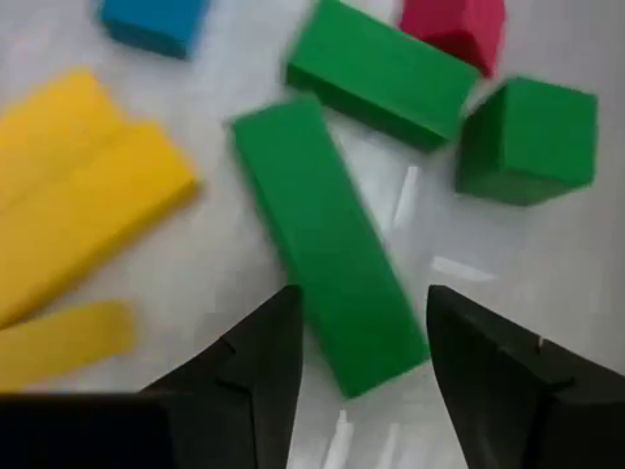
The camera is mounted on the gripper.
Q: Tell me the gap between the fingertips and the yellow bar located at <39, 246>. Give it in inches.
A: about 3.5 inches
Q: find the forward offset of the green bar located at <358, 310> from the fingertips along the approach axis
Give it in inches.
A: about 0.5 inches
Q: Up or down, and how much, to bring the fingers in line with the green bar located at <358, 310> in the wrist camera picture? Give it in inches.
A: down 0.4 inches
